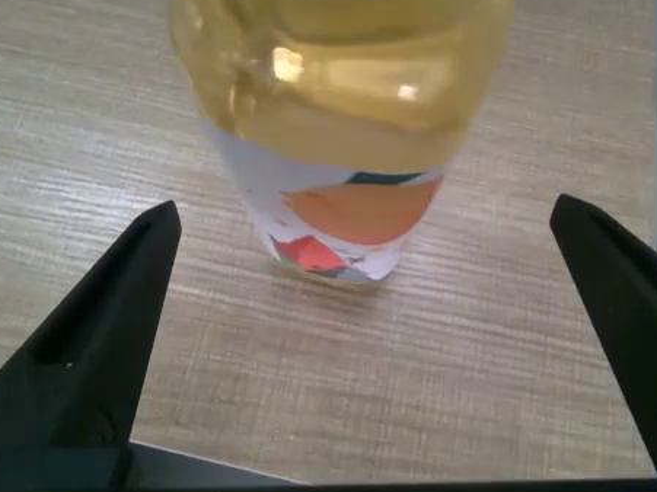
Report the depth value at the point at (92, 385).
2.9 inches
distance from camera to the point at (51, 367)?
2.9 inches
Length of the straight line joining the point at (48, 284) and the point at (405, 402)?
6.6 inches
Camera-wise, the point at (137, 299) or the point at (165, 127), which is closer?
the point at (137, 299)
Roughly how far is the point at (529, 348) from the point at (51, 367) in the actual scene?
7.5 inches
